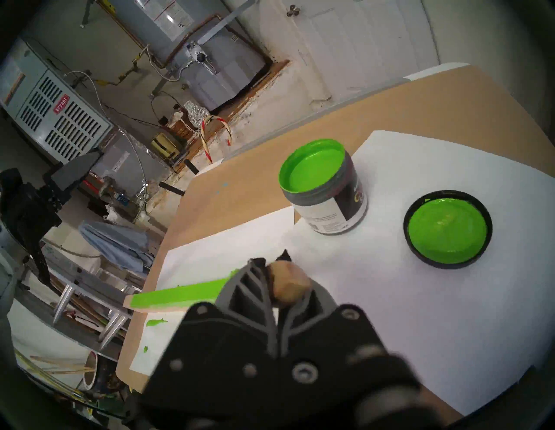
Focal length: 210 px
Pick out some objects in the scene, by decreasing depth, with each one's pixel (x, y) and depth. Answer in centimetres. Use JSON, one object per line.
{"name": "gray Bryant furnace", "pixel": [221, 64], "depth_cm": 129.2}
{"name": "white door", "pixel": [355, 46], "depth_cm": 103.3}
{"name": "blue cloth", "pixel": [126, 248], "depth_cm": 102.7}
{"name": "white paper sheet", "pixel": [213, 257], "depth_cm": 31.8}
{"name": "green painted wood strip", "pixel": [183, 296], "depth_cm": 24.5}
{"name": "green paint jar", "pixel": [320, 179], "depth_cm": 18.2}
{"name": "green paint jar", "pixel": [446, 229], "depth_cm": 16.0}

